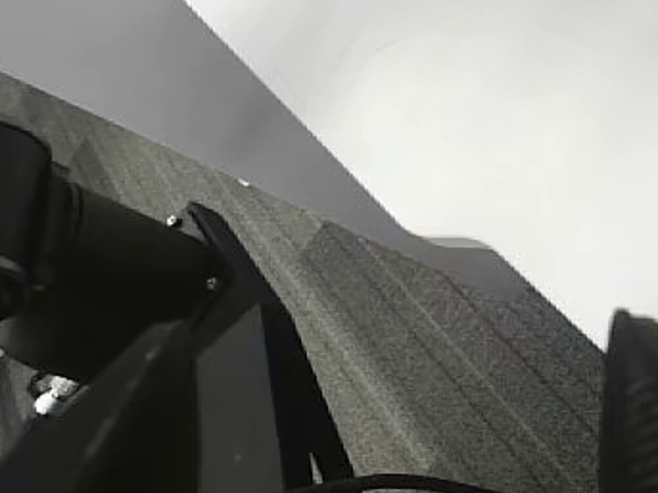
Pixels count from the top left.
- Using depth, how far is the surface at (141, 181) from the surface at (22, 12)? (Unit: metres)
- 1.591 m
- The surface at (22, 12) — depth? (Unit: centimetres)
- 74.9 cm
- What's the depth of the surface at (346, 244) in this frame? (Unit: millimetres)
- 1700 mm
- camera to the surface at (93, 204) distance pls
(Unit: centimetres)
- 52.2 cm
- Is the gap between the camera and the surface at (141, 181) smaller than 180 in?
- yes
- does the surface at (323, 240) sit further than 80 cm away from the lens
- yes
